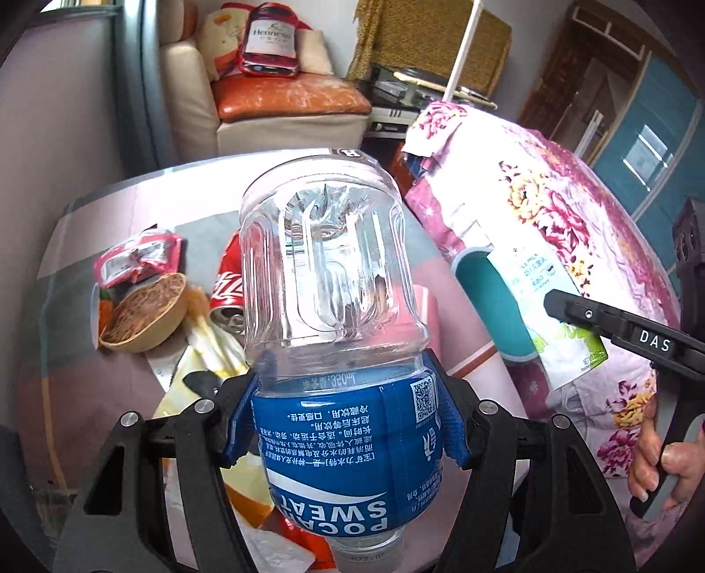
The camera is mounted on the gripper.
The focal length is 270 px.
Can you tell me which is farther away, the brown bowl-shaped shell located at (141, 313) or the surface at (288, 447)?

The brown bowl-shaped shell located at (141, 313)

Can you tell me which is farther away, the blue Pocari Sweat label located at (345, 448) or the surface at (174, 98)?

The surface at (174, 98)

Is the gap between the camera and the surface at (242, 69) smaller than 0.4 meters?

No

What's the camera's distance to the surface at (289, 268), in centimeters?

About 8.2 centimeters

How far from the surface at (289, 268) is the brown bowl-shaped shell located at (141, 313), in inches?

About 9.6 inches

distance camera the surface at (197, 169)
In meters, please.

About 0.364 meters

